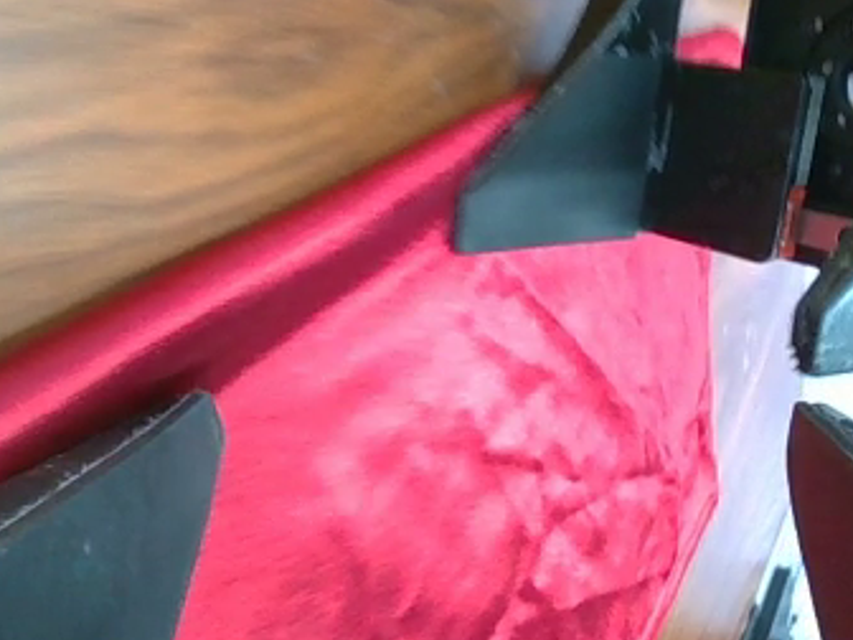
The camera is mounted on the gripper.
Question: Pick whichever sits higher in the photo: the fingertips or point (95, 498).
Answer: the fingertips

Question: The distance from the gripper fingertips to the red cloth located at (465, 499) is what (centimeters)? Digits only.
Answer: 9.9

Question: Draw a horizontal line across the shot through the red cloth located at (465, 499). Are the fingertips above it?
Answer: yes

